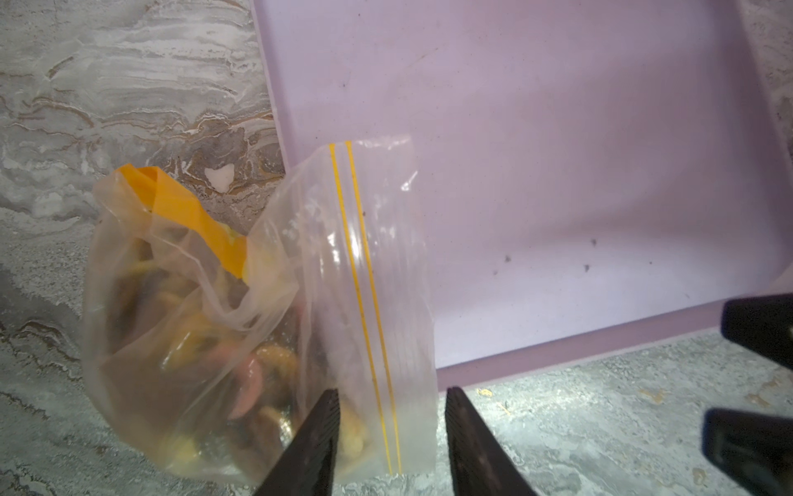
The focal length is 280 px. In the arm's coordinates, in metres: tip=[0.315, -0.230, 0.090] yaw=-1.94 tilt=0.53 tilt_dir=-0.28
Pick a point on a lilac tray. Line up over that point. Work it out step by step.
Lilac tray: at (607, 197)
Spot straight below the gripper: (400, 338)
Offset right in the image ~ 0.122 m
Offset up in the image ~ 0.081 m
Image right, in the arm's axes = (cos(yaw), sin(yaw)) = (cos(-1.94), sin(-1.94)) = (-0.361, -0.933)
Image up, in the arm's axes = (-sin(yaw), cos(yaw)) = (0.933, -0.361)
Move = offset right * image right + offset up * image up = 0.122 * (-0.361, -0.933) + 0.081 * (0.933, -0.361) = (0.032, -0.143) m
Target = tip + move = (0.315, -0.230) + (0.032, -0.143) = (0.347, -0.373) m
Distance to move = sqrt(0.032**2 + (-0.143)**2) = 0.147 m
Lined up before the move (within 0.02 m)? 0.147 >= 0.02, so no
